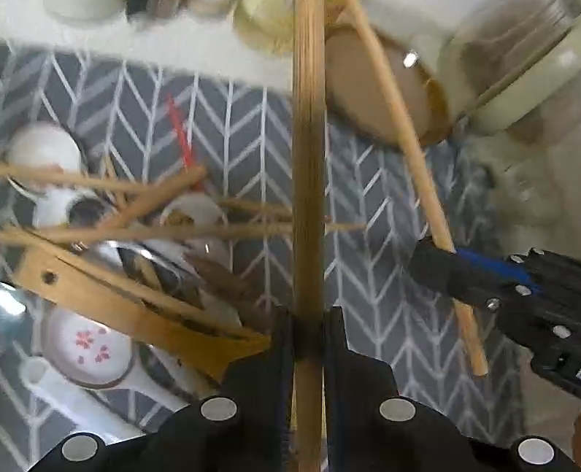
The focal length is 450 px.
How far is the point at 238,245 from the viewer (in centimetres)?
29.0

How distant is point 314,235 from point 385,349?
221 millimetres

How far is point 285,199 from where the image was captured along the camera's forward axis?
319mm

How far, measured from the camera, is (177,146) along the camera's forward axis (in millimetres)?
296

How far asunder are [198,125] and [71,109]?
0.092m

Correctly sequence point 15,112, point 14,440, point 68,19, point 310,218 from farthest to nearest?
point 68,19 → point 15,112 → point 14,440 → point 310,218

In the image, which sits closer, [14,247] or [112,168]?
[14,247]

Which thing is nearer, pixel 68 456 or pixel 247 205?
pixel 68 456

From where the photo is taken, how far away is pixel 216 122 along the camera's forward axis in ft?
1.039

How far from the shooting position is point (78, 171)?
242mm

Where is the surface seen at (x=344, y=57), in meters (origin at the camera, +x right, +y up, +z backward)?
(0.048, 0.159, -0.376)

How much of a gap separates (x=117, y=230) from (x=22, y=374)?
97 millimetres

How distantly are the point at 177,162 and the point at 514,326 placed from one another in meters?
0.229

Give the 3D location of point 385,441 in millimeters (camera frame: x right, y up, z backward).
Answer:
(17, -38, -75)

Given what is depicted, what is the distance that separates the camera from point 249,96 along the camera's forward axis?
33.5cm

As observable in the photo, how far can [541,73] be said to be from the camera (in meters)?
0.275

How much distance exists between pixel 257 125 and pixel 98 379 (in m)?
0.211

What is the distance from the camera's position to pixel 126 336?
0.775ft

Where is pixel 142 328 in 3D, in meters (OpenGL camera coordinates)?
(-0.076, -0.048, -0.220)

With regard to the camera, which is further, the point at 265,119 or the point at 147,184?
the point at 265,119

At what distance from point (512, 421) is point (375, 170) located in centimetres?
25.0

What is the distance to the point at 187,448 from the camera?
0.234 ft

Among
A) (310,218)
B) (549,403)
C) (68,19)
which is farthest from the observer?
(549,403)
